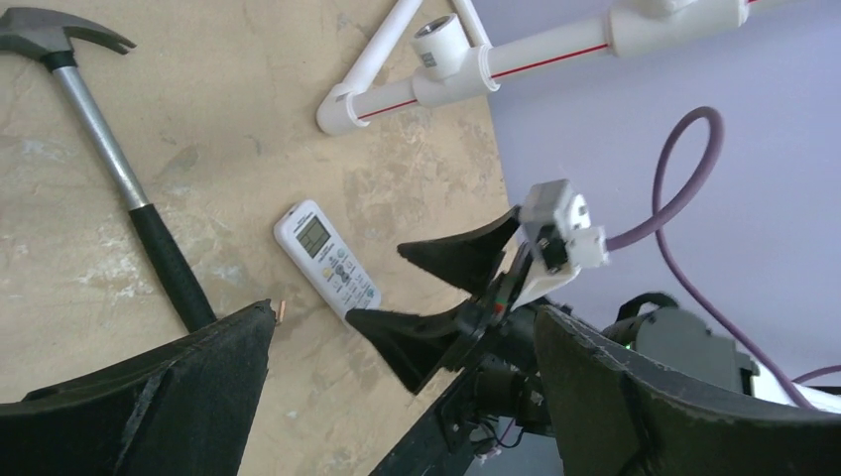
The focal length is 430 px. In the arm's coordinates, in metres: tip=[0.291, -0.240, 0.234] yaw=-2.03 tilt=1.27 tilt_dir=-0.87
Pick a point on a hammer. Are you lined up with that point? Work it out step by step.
Hammer: at (39, 30)
Going straight down, the gripper lands at: (144, 321)
Offset right in the image ≈ -0.082 m
Offset up in the image ≈ 0.154 m
Image right, in the arm's axes = (cos(yaw), sin(yaw)) = (cos(-2.03), sin(-2.03)) = (-0.443, -0.896)
Image up, in the arm's axes = (-sin(yaw), cos(yaw)) = (0.896, -0.443)
Move = offset right × image right + offset up × image up = -0.082 × (-0.443, -0.896) + 0.154 × (0.896, -0.443) = (0.174, 0.005) m
Goal = tip + move = (0.291, -0.240) + (0.174, 0.005) = (0.465, -0.235) m
Distance to move = √(0.174² + 0.005²) = 0.174 m
Lined up (within 0.02 m)? 0.174 ≥ 0.02, so no
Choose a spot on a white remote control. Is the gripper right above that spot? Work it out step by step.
White remote control: at (307, 237)
Going straight down, the gripper lands at: (144, 321)
Offset right in the image ≈ 0.109 m
Offset up in the image ≈ 0.075 m
Image right, in the arm's axes = (cos(yaw), sin(yaw)) = (cos(-2.03), sin(-2.03)) = (-0.443, -0.896)
Image up, in the arm's axes = (-sin(yaw), cos(yaw)) = (0.896, -0.443)
Move = offset right × image right + offset up × image up = 0.109 × (-0.443, -0.896) + 0.075 × (0.896, -0.443) = (0.019, -0.131) m
Goal = tip + move = (0.291, -0.240) + (0.019, -0.131) = (0.310, -0.371) m
Distance to move = √(0.019² + (-0.131)²) = 0.132 m
Lined up (within 0.02 m)? 0.132 ≥ 0.02, so no
